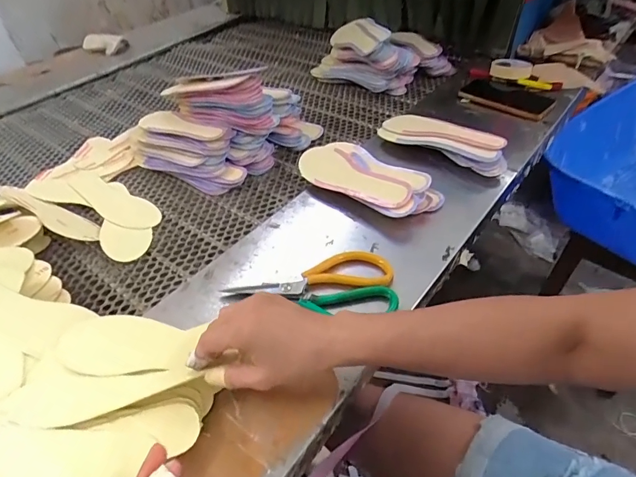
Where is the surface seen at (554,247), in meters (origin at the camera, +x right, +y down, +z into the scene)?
(0.829, 0.032, 1.450)

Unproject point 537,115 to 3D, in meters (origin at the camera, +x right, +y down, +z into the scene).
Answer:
(0.374, -0.211, 0.705)

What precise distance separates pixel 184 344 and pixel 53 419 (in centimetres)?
12.0

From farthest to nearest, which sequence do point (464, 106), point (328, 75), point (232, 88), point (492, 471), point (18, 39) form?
point (18, 39), point (328, 75), point (464, 106), point (232, 88), point (492, 471)

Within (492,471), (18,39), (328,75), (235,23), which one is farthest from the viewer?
(18,39)

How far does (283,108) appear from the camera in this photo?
2.323ft

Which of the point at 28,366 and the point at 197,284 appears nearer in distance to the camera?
the point at 28,366

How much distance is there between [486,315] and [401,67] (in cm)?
59.9

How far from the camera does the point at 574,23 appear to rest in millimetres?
916

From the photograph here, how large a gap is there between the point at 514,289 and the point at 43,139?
1.456m

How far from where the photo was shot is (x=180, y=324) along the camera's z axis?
0.448 m

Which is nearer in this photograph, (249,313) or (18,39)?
(249,313)

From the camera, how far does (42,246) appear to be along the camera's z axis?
0.585 metres

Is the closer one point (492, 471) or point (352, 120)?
point (492, 471)

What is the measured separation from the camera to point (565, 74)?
79.9cm

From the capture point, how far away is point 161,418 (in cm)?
34.8

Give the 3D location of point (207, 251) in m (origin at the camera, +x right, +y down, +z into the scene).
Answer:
(-0.151, 0.017, 0.562)

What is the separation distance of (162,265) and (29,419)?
24.2 cm

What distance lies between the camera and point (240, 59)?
40.97 inches

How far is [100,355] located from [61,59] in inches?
41.54

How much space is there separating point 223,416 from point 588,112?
91.8 cm

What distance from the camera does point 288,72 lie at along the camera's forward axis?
0.992m

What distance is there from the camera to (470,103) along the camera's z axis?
753 millimetres
